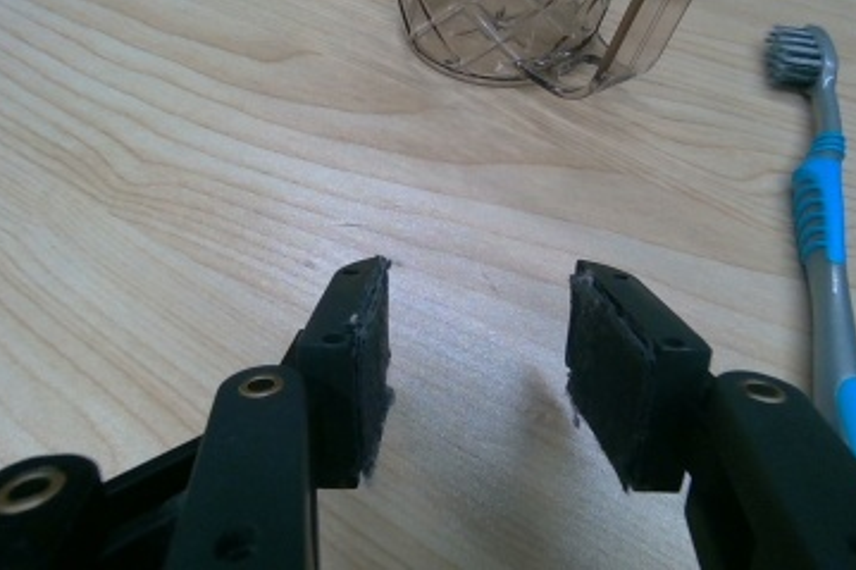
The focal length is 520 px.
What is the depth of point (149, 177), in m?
0.15
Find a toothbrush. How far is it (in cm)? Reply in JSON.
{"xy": [823, 222], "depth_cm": 13.0}
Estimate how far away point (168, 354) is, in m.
0.12
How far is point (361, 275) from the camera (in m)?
0.10
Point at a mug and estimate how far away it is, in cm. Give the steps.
Position in the image: (530, 39)
Opposite edges: (413, 48), (664, 48)
Apparent size = 664 − 413 = 251 px
Physical size ≈ 7.8 cm
Depth = focal length × physical size ÷ apparent size = 520 × 7.8 ÷ 251 = 16.2 cm
